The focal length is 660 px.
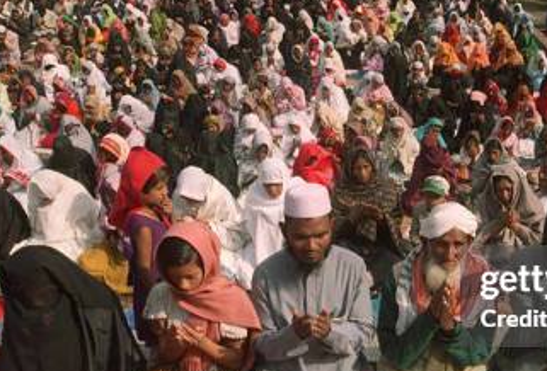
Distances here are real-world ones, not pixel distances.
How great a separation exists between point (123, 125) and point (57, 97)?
1.46 m

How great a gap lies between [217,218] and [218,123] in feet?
6.87

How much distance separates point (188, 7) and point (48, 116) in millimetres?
6250

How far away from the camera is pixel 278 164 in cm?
493

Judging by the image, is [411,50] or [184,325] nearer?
[184,325]

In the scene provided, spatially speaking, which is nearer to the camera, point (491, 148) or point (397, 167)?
point (491, 148)

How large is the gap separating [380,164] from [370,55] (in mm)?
4599

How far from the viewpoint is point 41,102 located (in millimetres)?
7557

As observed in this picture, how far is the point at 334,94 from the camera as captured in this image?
7.83 metres

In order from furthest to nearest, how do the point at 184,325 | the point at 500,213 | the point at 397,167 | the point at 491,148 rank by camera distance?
the point at 397,167 → the point at 491,148 → the point at 500,213 → the point at 184,325

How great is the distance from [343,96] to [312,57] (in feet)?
5.86

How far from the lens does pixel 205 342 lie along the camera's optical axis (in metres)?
2.88

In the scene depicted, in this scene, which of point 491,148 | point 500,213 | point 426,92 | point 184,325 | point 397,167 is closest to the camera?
point 184,325

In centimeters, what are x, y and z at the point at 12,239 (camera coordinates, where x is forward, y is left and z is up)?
(504, 184, -38)

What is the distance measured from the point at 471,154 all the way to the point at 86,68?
5.28 meters

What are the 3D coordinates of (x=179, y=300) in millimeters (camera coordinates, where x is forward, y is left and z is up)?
(2890, 388, -488)

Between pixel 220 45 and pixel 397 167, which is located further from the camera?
pixel 220 45

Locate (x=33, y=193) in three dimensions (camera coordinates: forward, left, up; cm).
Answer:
(498, 168, -5)

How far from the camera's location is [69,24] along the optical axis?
12.1 m

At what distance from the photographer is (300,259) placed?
2900mm

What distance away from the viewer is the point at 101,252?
16.0 ft

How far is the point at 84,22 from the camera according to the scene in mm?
12076

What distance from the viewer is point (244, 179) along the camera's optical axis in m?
6.37
